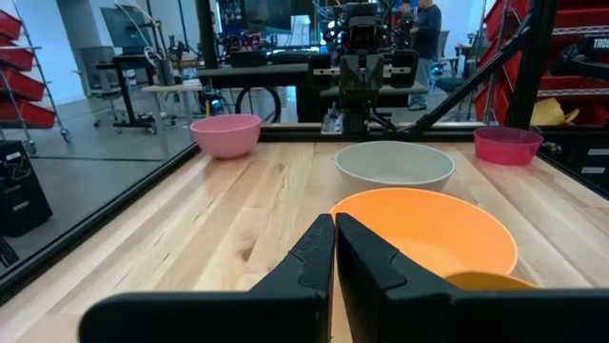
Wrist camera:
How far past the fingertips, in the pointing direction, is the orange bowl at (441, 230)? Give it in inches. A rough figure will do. 8 inches in the pointing direction.
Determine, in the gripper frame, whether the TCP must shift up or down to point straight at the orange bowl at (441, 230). The gripper should go down.
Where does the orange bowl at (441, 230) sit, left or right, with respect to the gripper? I'd say right.
